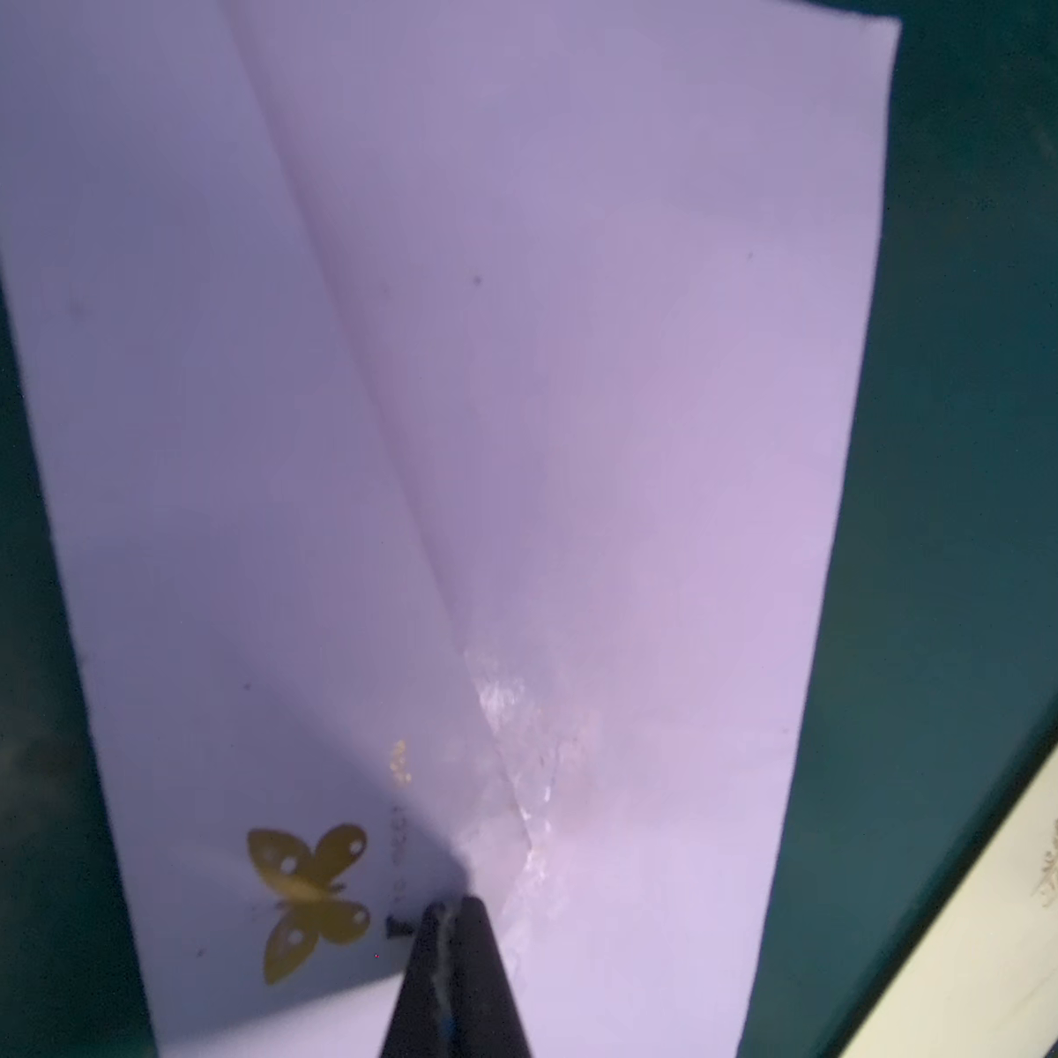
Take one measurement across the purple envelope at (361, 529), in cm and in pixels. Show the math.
Real size: about 11.4 cm
Edge pixels: (51, 529), (835, 529)
Size in pixels = 835 - 51 = 784 px
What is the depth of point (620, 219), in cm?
7.5
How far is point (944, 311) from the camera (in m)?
0.097
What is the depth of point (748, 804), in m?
0.111
